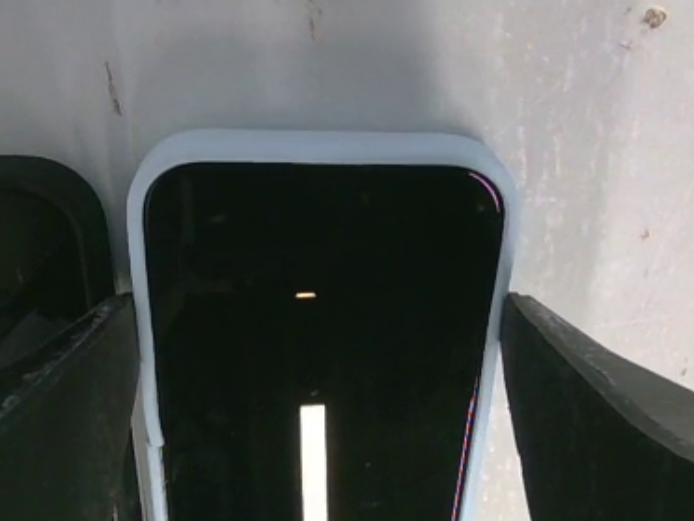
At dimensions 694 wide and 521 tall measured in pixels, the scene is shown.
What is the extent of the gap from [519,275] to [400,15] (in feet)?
0.207

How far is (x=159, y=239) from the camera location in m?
0.142

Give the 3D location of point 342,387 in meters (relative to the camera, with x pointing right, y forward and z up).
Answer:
(-0.001, 0.162, -0.027)

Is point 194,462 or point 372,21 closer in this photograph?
point 372,21

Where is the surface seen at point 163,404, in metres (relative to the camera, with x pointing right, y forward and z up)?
(-0.040, 0.159, -0.031)

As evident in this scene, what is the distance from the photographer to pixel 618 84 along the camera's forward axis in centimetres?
14.4

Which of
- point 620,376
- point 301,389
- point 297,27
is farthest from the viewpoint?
point 301,389

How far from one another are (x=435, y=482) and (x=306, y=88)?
0.098 m

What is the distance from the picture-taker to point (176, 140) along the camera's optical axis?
0.453 feet

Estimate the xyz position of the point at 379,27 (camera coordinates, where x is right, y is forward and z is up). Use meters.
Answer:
(0.006, 0.135, 0.044)

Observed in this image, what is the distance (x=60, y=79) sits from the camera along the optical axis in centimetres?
13.5

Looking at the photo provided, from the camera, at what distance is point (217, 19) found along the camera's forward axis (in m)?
0.132

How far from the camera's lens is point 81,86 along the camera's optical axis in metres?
0.136

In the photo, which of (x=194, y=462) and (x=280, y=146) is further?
(x=194, y=462)

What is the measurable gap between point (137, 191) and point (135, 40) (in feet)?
0.093

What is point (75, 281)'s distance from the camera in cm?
14.4

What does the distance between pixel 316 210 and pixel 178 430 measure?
0.200 feet

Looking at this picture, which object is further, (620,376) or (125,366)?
(125,366)

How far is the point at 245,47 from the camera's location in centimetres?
13.5

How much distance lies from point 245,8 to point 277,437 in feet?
0.305

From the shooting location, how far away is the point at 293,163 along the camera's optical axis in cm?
13.7

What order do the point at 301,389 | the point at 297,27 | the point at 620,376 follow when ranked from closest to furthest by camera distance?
the point at 620,376
the point at 297,27
the point at 301,389

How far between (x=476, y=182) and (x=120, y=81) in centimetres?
7.1
